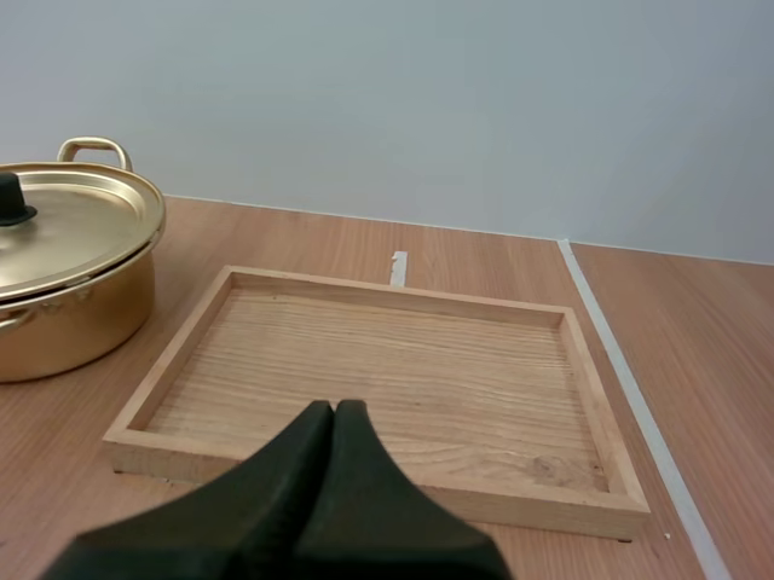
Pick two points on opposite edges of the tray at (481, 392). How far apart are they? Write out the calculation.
Real size ≈ 25.9 cm
Opposite edges: (153, 368), (617, 426)
Apparent size = √((617 − 153)² + (426 − 368)²) = 468 px
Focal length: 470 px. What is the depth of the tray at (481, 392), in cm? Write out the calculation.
Distance = focal length × real size / apparent size = 470 × 25.9 / 468 = 26.0 cm
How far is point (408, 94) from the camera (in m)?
0.406
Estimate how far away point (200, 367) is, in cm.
28.4
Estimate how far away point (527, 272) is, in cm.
42.5
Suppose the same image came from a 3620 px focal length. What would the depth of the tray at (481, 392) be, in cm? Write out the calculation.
Distance = focal length × real size / apparent size = 3620 × 25.9 / 468 = 200.3 cm
